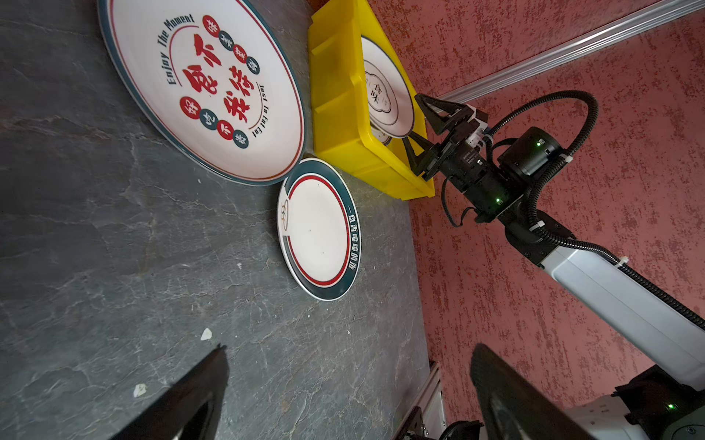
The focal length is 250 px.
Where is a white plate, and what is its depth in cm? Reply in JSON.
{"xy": [317, 213], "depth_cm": 34.9}
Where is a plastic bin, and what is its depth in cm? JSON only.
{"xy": [346, 145], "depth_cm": 34.4}
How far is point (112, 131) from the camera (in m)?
0.173
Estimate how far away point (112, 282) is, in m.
0.160
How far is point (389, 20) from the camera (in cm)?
51.9
